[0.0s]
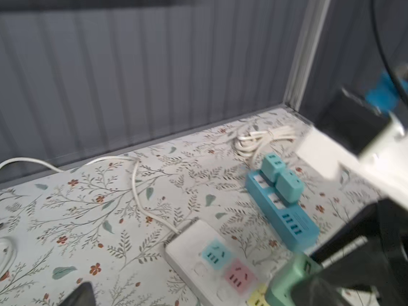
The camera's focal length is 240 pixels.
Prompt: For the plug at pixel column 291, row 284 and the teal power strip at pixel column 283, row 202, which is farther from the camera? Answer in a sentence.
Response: The teal power strip is the more distant one.

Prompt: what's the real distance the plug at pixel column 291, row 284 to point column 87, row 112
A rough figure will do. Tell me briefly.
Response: Straight line: 49 centimeters.

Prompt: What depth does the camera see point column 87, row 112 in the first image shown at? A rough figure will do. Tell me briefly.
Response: Roughly 52 centimeters.

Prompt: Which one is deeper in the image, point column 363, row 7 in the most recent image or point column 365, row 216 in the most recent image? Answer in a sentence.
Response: It would be point column 363, row 7 in the most recent image.

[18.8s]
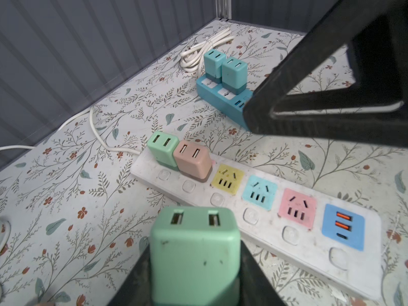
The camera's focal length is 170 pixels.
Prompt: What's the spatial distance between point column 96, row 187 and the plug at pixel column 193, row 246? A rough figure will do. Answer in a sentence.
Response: They're about 28 centimeters apart.

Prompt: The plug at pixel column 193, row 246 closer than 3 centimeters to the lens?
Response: no

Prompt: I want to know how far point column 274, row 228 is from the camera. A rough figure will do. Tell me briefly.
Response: Around 19 centimeters.

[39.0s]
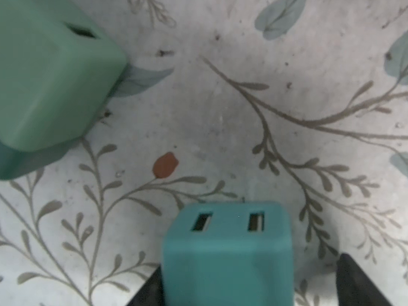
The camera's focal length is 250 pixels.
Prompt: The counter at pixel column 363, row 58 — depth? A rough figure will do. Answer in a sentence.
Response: The depth is 7 centimeters.

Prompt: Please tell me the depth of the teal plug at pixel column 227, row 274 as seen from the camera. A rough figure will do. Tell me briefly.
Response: About 8 centimeters from the camera.

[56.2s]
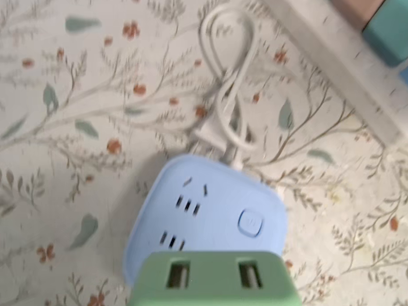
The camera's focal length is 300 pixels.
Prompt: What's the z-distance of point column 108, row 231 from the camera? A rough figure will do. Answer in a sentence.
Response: The camera is 22 centimeters from point column 108, row 231.

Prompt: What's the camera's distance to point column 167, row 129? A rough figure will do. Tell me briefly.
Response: 26 centimeters or so.

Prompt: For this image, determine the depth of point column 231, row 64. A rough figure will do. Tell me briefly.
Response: Roughly 28 centimeters from the viewpoint.

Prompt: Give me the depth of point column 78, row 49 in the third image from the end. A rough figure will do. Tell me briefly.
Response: Close to 38 centimeters.

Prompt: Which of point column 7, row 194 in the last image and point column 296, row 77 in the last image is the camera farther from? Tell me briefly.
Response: Farther: point column 296, row 77 in the last image

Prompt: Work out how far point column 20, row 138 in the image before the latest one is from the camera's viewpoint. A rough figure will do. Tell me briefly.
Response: 8 centimeters, roughly.

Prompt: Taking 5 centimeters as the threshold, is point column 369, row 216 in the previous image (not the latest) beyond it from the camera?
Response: yes

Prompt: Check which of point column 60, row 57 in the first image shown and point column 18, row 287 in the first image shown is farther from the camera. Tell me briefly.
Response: Farther: point column 60, row 57 in the first image shown

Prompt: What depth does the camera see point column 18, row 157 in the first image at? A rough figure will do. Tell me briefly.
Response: Depth: 50 centimeters.

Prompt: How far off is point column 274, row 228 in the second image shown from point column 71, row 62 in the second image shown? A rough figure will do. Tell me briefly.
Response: approx 51 centimeters

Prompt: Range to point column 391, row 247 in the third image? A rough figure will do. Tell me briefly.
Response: 9 centimeters.

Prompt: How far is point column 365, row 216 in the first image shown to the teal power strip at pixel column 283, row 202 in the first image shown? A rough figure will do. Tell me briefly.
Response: About 26 centimeters, straight-line.

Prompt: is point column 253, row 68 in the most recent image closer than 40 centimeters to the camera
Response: yes

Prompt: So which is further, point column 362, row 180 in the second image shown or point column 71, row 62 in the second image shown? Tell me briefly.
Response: Probably point column 71, row 62 in the second image shown.

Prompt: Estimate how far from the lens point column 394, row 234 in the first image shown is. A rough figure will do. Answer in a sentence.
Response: That's 14 centimeters.

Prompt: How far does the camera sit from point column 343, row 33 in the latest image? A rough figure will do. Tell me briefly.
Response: Approximately 27 centimeters.

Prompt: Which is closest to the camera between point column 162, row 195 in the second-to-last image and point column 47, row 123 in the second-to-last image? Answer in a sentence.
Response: It looks like point column 47, row 123 in the second-to-last image is nearer.

